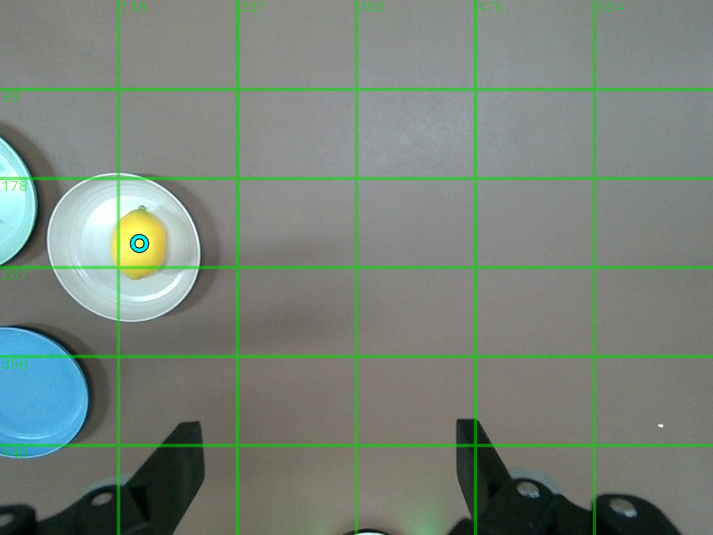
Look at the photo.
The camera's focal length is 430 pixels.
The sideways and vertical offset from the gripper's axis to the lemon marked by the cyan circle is 25.2 cm to the left and 4.9 cm up.
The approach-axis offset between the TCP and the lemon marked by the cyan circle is 36.9 cm.
